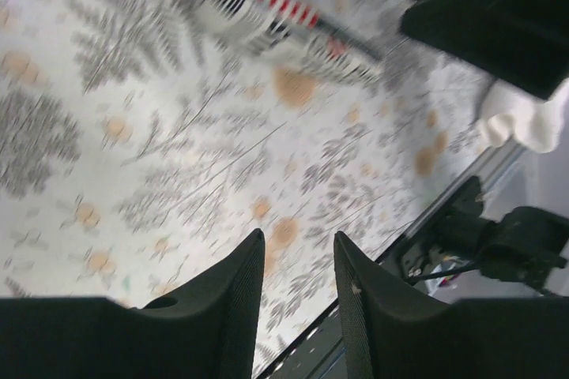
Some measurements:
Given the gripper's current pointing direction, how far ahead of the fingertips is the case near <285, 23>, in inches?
5.9 inches

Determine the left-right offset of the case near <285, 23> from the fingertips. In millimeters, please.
11 millimeters to the left

